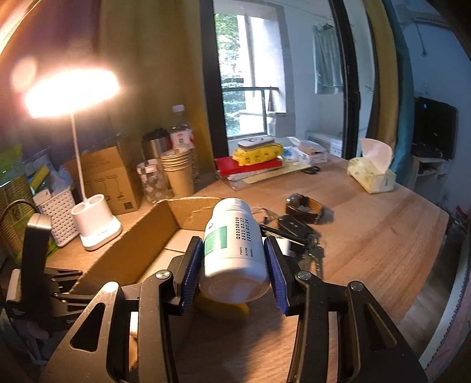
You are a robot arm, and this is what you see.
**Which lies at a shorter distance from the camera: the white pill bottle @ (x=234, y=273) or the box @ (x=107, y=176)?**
The white pill bottle

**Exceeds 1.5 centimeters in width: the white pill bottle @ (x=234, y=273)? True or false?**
True

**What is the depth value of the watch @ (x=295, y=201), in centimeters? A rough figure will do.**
32 centimeters

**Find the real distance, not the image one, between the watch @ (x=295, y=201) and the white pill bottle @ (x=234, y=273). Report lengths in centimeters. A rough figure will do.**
26 centimeters

